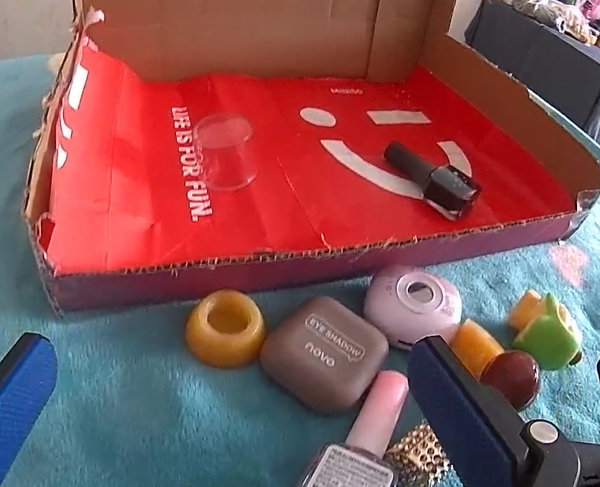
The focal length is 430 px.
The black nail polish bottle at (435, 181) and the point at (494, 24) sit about 1.370 m from each other.
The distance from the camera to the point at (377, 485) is 0.141 m.
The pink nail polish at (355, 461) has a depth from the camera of 0.147 m.
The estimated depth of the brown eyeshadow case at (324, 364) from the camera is 0.177 m.
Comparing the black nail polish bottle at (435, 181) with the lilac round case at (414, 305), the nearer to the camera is the lilac round case.
